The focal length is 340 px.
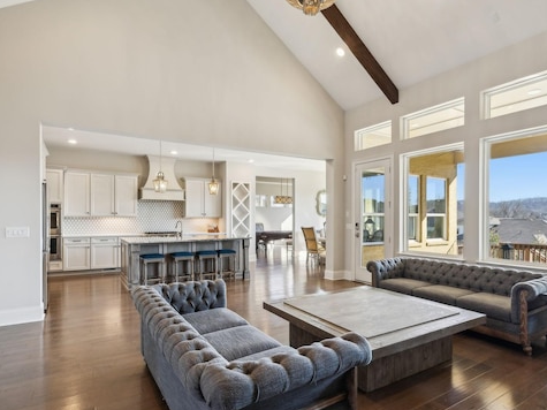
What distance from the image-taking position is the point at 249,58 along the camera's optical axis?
6.17m

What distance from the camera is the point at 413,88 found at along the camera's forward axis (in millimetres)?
5767

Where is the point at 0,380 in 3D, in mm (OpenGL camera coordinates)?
(-2212, -1438, -2956)

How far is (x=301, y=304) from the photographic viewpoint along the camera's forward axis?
3331 mm

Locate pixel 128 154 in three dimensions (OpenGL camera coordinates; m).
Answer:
(-3.72, 1.28, -9.35)

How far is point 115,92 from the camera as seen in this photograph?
5.08 metres

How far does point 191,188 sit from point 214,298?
270 inches

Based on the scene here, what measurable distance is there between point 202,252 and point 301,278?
7.04 feet

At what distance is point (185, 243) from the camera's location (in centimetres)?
704

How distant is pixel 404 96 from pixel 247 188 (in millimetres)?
5731

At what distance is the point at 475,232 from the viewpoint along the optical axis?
4.79m

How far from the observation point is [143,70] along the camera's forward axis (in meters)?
5.27

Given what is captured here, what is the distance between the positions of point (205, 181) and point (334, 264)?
4754 mm

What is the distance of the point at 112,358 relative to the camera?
3311 mm

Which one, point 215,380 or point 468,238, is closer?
point 215,380

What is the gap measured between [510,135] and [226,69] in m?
4.43

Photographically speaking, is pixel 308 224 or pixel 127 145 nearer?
pixel 127 145

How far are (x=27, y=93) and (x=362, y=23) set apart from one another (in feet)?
15.6

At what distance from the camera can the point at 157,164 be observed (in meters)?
9.38

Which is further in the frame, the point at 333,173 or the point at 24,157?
the point at 333,173

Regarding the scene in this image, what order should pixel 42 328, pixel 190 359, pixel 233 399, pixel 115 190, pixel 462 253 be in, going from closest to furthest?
1. pixel 233 399
2. pixel 190 359
3. pixel 42 328
4. pixel 462 253
5. pixel 115 190

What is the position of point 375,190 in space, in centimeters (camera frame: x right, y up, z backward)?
(202, 28, -662)

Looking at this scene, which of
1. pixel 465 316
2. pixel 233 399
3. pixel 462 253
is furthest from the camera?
pixel 462 253
